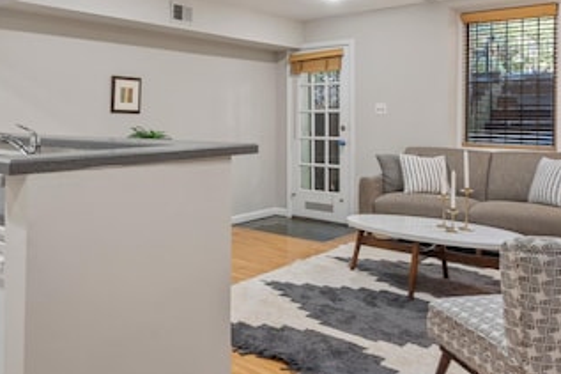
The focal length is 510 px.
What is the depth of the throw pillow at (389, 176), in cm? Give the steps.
Endpoints: (386, 153), (393, 192)
True size ≈ 38.5 cm
Size in pixels = √((393 − 386)² + (192 − 153)²) = 40 px
Depth = focal length × true size / size in pixels = 510 × 38.5 / 40 = 490.9 cm
